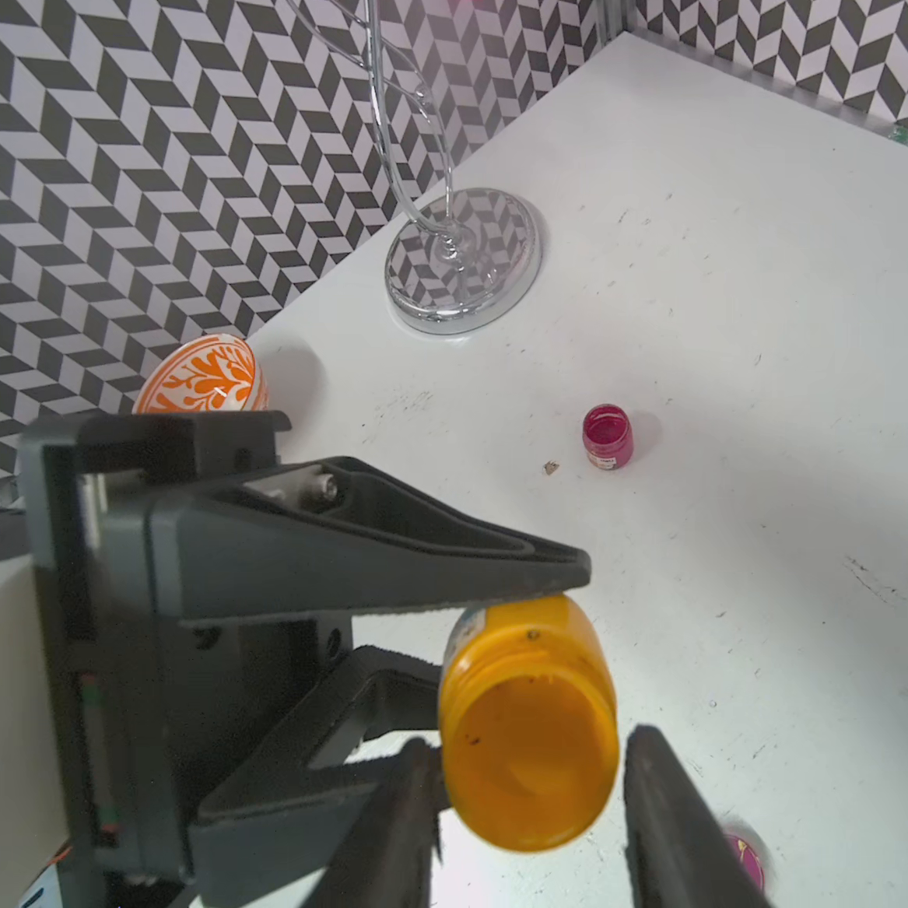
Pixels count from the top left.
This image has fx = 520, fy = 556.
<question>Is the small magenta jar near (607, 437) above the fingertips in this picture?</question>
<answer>Yes.</answer>
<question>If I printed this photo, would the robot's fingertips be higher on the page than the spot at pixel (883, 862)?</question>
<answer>Yes.</answer>
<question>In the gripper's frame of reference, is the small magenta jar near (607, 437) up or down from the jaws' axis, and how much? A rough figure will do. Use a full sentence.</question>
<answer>The TCP, moving up or down in the gripper's frame to center on the small magenta jar near (607, 437), needs to go 6 cm down.</answer>
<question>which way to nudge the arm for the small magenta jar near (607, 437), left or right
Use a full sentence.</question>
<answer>Relative to my fingers, the small magenta jar near (607, 437) is on my right.</answer>
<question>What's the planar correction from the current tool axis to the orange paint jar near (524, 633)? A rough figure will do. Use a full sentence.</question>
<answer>The in-plane displacement between the gripper axis and the orange paint jar near (524, 633) amounts to 0 cm left and 2 cm up.</answer>
